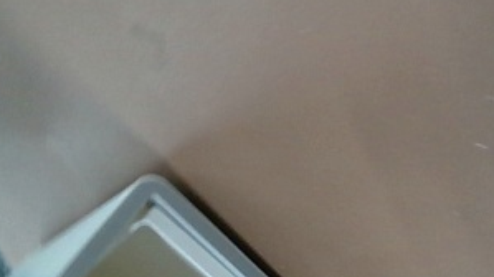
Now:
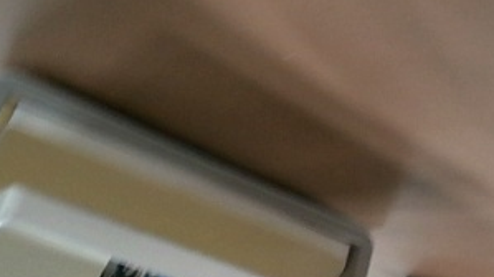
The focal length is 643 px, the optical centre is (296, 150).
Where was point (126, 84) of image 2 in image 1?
[267, 211]
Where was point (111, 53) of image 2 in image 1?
[276, 178]
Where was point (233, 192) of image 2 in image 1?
out of view
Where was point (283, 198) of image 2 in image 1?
out of view
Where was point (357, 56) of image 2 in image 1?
out of view
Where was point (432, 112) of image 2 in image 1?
out of view
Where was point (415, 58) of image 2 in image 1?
out of view
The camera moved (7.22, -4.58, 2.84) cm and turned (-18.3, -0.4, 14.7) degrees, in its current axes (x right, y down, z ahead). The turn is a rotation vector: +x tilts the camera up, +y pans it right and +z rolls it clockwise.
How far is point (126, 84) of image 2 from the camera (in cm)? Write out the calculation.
Same point in image 1: (267, 211)
Lens distortion: small
Corrected for the turn = (267, 211) rotated by (18.3, 0.4, -14.7) degrees = (261, 10)
Shift in x = 261 - 126 = 135 px
Pixels from centre = 261 - 296 = -35 px
Depth = (focal length * move right - pixels from centre * move ahead) / shift = (643 * 7.22 - (-35) * 2.84) / 135 = (4642.46 - (-99.4)) / 135 = 4741.86 / 135 = 35.1 cm
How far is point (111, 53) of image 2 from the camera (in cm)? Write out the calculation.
Same point in image 1: (276, 178)
Lens distortion: small
Corrected for the turn = (276, 178) rotated by (18.3, 0.4, -14.7) degrees = (261, -26)
Shift in x = 261 - 111 = 150 px
Pixels from centre = 261 - 296 = -35 px
Depth = (focal length * move right - pixels from centre * move ahead) / shift = (643 * 7.22 - (-35) * 2.84) / 150 = (4642.46 - (-99.4)) / 150 = 4741.86 / 150 = 31.6 cm
